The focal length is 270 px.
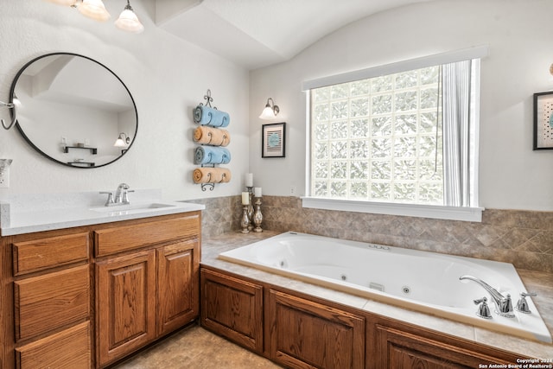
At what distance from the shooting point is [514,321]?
51.2 inches

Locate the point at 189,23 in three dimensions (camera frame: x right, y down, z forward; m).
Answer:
(-0.78, -1.44, 2.43)

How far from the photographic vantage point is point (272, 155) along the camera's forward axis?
11.0ft

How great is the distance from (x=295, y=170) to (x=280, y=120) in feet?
2.11

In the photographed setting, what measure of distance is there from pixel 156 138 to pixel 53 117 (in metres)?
0.79

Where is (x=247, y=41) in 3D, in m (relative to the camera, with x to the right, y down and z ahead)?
(-0.29, -1.45, 2.74)

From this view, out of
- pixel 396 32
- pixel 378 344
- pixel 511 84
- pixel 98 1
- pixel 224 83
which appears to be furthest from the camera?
pixel 224 83

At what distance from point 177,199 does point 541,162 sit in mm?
3064

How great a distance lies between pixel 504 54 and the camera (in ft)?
6.96

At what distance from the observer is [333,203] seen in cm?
293

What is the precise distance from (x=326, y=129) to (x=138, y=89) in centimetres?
193

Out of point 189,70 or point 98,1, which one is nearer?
point 98,1

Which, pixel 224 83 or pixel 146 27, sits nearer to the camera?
pixel 146 27

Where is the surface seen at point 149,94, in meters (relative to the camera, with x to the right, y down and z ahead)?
(-1.15, -0.81, 2.45)

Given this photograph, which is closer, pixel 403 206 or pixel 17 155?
pixel 17 155

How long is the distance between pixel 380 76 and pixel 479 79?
80cm

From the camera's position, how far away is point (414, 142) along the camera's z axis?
2.59 metres

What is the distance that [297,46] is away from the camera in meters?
3.01

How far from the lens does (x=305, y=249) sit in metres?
2.86

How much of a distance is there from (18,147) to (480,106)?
3373 mm

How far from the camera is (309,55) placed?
307cm

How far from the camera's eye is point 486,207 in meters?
2.20

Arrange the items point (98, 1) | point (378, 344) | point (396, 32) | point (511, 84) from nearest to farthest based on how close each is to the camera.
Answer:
1. point (378, 344)
2. point (98, 1)
3. point (511, 84)
4. point (396, 32)
